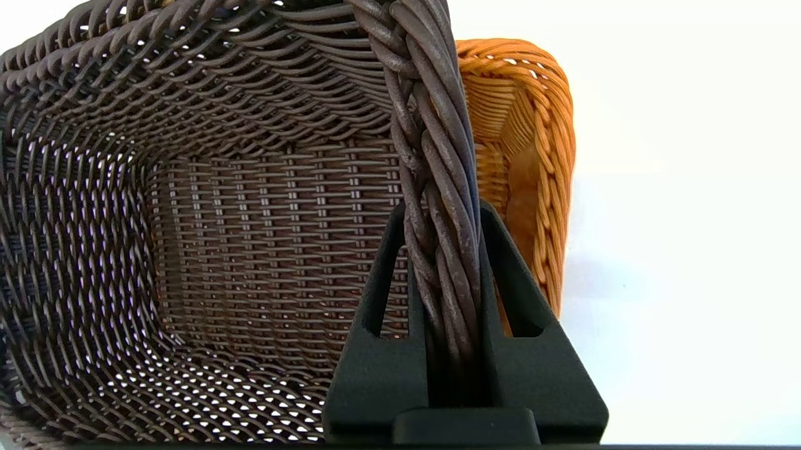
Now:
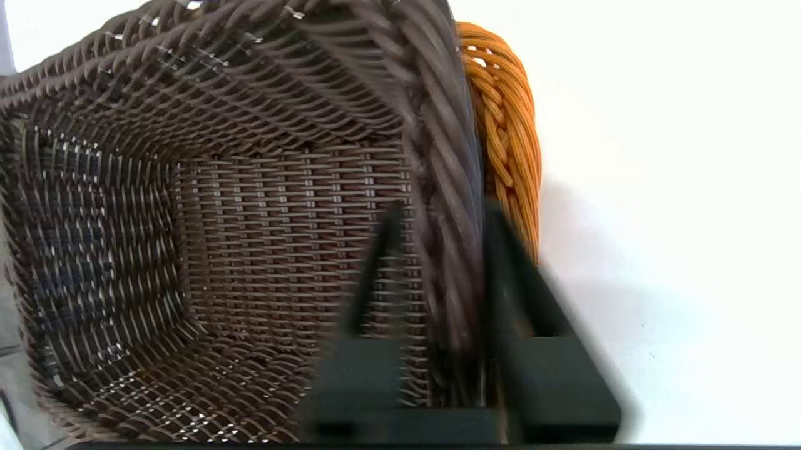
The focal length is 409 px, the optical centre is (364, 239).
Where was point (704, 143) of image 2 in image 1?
[643, 156]
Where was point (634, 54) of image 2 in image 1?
[596, 79]
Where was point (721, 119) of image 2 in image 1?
[655, 138]
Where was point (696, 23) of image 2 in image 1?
[641, 62]
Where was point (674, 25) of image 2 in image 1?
[626, 61]
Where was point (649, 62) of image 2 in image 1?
[607, 87]
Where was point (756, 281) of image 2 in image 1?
[670, 265]
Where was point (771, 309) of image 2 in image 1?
[677, 286]
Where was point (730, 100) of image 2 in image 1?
[662, 124]
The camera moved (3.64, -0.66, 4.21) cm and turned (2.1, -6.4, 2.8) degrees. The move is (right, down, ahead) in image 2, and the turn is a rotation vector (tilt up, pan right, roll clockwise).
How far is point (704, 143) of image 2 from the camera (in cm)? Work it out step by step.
In image 1: (643, 156)
Lens distortion: too large to triangulate
Depth by eye ≈ 21.5 cm
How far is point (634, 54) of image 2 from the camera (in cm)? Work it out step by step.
In image 1: (596, 79)
Lens distortion: too large to triangulate
Depth by eye ≈ 22.1 cm
